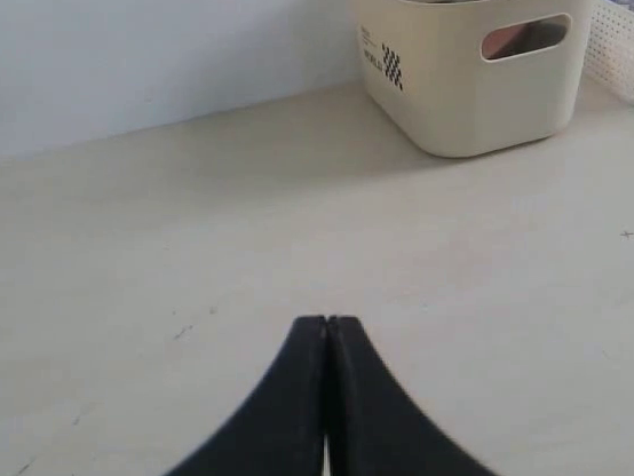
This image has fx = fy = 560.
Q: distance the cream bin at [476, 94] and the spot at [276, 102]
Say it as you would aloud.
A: twenty-eight centimetres
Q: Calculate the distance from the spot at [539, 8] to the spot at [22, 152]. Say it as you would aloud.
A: fifty-six centimetres
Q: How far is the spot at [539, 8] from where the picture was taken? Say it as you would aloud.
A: forty-three centimetres
